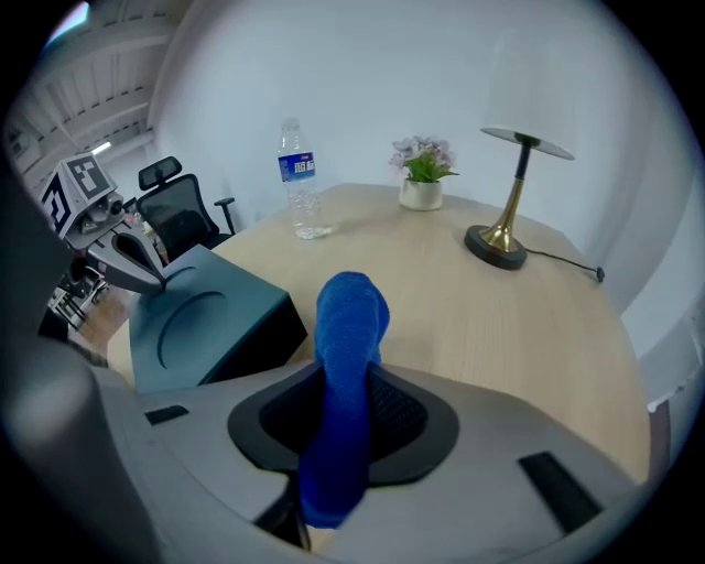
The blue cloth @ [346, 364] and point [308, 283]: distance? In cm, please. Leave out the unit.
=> 16.7
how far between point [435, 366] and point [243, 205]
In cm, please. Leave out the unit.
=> 160.2
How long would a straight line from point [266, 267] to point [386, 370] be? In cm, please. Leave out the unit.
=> 27.1
